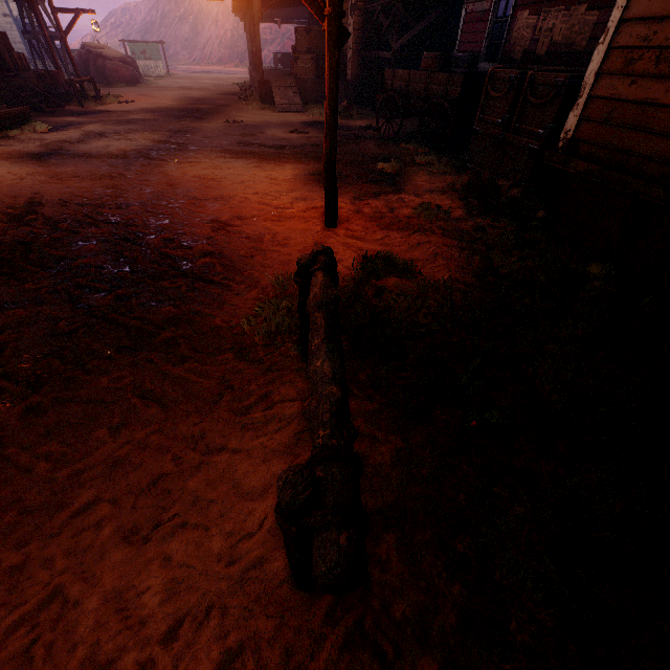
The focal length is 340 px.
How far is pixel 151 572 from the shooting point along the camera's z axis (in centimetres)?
162

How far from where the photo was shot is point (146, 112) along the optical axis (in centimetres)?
1294

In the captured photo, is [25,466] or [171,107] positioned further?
[171,107]

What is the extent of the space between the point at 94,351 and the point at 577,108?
5.82m

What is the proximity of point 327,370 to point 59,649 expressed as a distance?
1631 mm

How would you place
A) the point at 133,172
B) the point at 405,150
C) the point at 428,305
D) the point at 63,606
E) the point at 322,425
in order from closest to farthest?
the point at 322,425
the point at 63,606
the point at 428,305
the point at 133,172
the point at 405,150

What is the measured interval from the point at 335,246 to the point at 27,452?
3.57 metres

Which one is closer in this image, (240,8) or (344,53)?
(344,53)

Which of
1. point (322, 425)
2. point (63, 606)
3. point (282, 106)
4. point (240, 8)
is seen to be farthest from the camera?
point (240, 8)

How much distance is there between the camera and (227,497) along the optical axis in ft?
6.26

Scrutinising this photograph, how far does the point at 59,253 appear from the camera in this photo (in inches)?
159

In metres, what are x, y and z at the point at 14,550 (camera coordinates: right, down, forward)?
(-1.61, 1.08, 1.69)

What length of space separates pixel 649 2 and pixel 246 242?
4.80 metres

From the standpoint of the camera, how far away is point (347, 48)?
573 inches

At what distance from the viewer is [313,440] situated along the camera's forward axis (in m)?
1.24

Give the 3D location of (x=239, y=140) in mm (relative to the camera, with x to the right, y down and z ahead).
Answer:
(-2683, -5439, 9383)

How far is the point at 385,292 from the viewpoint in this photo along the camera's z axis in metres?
3.41

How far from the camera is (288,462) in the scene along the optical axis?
208 cm

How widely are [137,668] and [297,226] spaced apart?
15.1 ft

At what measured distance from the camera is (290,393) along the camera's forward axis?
249 cm

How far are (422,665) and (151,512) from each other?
1500 millimetres

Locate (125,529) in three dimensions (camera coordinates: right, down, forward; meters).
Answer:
(-1.11, 1.03, 1.78)

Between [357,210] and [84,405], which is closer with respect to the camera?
[84,405]
